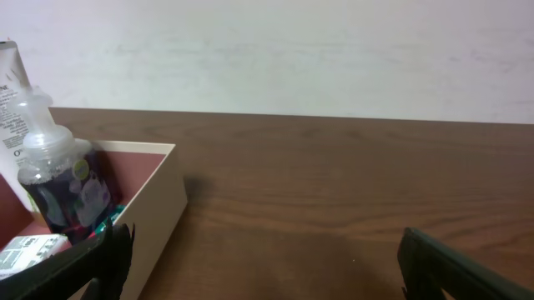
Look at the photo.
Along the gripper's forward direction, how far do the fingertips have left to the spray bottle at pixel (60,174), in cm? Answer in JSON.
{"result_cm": 16.4}

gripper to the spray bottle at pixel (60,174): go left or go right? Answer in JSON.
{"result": "left"}

